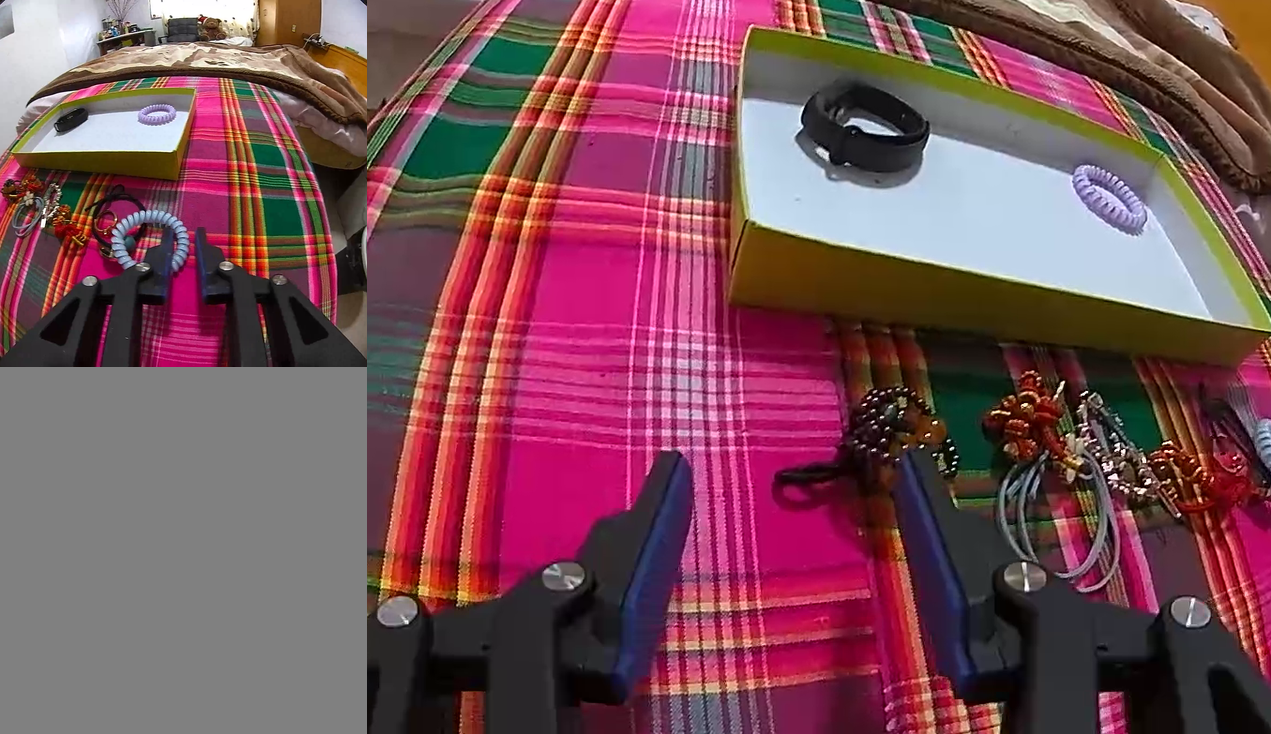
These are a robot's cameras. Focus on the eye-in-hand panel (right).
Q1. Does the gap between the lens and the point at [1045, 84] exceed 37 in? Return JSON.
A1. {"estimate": false}

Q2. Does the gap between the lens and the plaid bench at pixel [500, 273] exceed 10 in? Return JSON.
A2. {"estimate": false}

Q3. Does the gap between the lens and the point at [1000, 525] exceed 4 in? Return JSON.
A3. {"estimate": true}

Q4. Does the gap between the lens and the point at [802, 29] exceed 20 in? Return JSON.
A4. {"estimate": false}

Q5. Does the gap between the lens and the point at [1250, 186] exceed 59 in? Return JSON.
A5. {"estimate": false}

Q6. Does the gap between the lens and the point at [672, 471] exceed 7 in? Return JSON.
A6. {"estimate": false}

